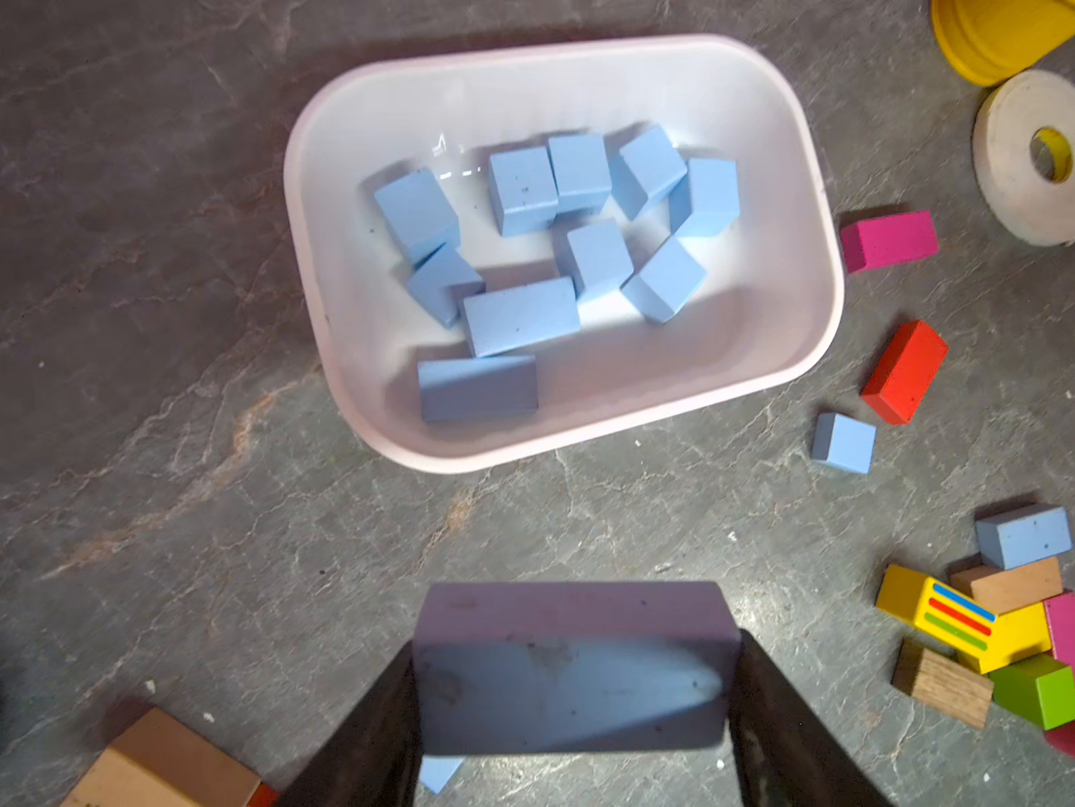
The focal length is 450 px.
<question>Find a held blue brick and give the pixel.</question>
<answer>(573, 670)</answer>
<question>Find the white tray and give the pixel.</question>
<answer>(312, 231)</answer>
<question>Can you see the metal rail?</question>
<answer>No.</answer>
